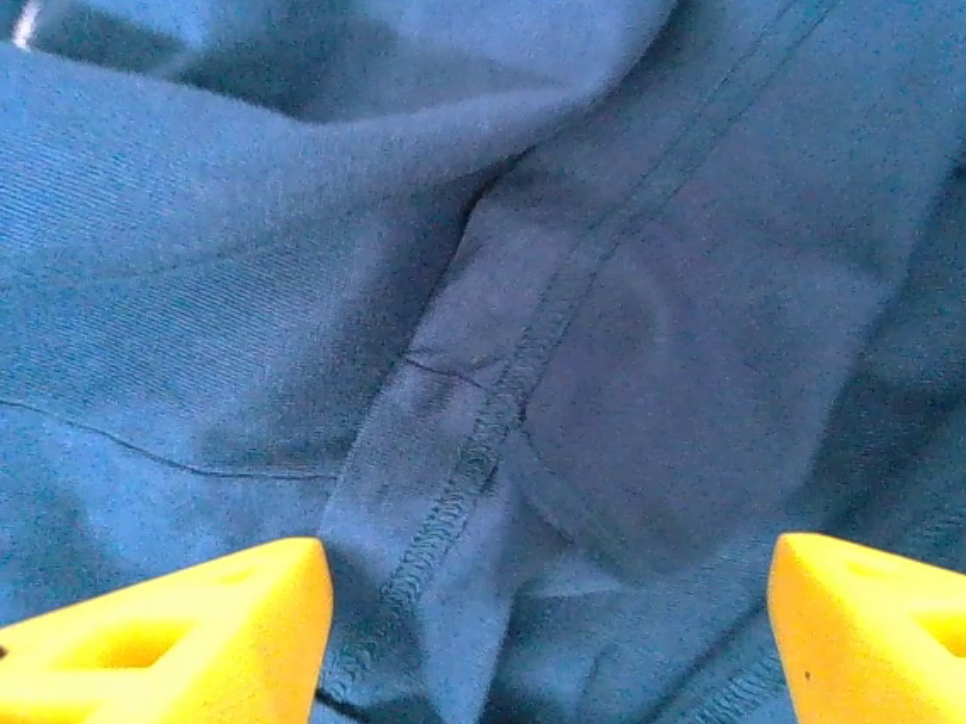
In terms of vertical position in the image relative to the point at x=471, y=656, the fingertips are further up.
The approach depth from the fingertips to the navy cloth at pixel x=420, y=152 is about 1.3 inches.
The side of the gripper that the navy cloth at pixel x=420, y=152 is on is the left.
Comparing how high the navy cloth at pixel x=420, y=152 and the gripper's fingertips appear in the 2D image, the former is higher.
